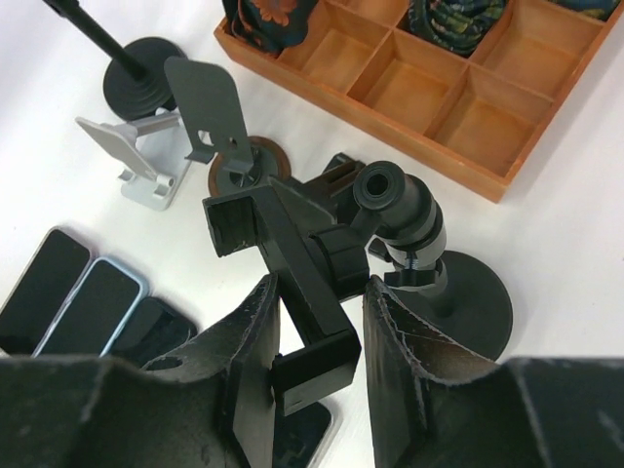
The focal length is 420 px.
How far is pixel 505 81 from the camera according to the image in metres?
0.370

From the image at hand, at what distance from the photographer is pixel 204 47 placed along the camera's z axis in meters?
0.516

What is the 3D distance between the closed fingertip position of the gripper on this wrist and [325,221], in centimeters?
17.7

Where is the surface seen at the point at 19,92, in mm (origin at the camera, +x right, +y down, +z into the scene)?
(-389, -189, 573)

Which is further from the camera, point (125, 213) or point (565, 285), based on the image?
point (125, 213)

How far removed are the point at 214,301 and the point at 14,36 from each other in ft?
1.617

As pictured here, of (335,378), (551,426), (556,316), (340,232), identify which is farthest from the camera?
(556,316)

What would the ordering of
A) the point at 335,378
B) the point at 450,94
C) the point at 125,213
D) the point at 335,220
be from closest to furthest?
the point at 335,378 < the point at 335,220 < the point at 450,94 < the point at 125,213

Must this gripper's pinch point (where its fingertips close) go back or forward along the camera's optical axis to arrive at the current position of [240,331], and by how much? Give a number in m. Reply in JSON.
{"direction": "back", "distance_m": 0.057}

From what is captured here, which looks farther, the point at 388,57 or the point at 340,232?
the point at 388,57

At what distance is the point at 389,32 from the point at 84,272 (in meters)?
0.412

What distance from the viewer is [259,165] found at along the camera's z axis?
17.83 inches

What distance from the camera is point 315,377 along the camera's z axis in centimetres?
11.1

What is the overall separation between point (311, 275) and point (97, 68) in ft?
1.811

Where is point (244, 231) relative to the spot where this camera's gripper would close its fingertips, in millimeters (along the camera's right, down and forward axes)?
(-29, -18, 7)

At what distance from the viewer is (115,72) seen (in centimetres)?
52.0

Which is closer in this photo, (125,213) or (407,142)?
(407,142)

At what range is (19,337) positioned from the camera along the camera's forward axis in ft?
1.566

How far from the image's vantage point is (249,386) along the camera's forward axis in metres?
0.069

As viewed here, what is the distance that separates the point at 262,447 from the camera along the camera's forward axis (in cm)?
8.3

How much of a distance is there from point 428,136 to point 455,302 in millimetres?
159

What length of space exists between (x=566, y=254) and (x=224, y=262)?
329 mm

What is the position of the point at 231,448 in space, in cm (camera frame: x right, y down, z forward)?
(-1.2, 3.4, 6.6)

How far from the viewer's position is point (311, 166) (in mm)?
447

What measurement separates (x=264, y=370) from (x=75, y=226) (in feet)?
1.633

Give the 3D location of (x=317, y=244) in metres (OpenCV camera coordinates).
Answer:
(0.002, 0.003, 0.142)

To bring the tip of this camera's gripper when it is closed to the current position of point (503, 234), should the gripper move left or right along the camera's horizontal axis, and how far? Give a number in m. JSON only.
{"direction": "right", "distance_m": 0.174}
